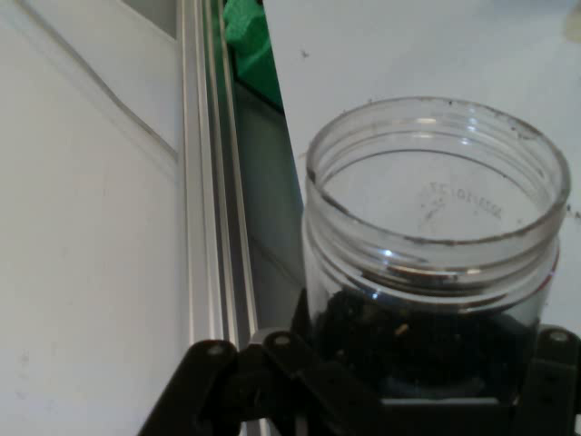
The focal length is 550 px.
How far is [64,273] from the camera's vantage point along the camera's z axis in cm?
51.3

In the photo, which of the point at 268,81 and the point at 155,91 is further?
the point at 268,81

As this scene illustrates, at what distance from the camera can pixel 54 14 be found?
681 mm

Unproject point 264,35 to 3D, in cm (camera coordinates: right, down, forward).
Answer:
(-3.8, -26.7, 80.7)

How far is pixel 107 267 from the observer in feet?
1.806

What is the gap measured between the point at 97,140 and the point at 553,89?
1.566 feet

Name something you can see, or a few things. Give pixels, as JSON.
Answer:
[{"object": "clear jar", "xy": [435, 263]}]

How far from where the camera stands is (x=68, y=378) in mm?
463

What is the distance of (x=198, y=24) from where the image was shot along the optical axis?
2.693 feet

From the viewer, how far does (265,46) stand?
32.02 inches

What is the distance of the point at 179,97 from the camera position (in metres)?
0.771

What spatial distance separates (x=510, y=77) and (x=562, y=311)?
16.9 cm

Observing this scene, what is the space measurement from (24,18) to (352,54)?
15.41 inches

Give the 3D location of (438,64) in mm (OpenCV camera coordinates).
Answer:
(116, -121, 435)

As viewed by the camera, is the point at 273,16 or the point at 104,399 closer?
the point at 104,399

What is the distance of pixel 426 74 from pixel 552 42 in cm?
9.6

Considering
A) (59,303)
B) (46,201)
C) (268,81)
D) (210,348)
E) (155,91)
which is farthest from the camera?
(268,81)

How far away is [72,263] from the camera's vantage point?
52.3 centimetres
